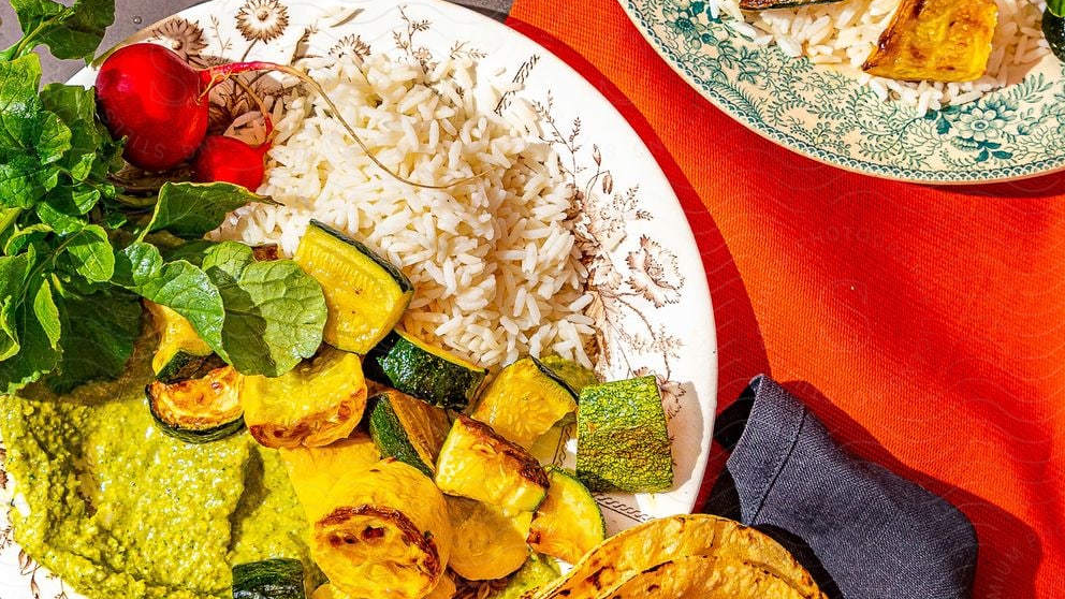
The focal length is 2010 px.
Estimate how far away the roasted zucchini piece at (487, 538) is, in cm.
68.9
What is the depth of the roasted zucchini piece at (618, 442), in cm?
67.8
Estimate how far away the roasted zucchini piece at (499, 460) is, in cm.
67.8
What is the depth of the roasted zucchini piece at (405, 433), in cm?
68.9
